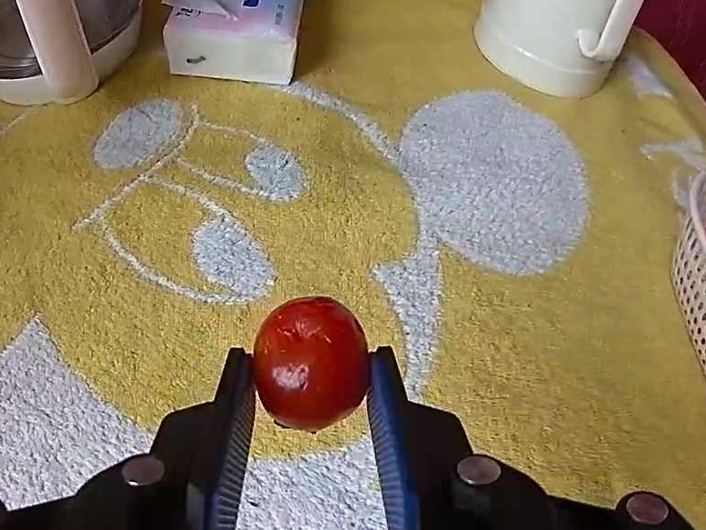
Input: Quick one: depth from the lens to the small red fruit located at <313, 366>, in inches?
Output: Close to 4 in.
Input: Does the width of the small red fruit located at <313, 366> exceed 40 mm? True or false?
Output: false
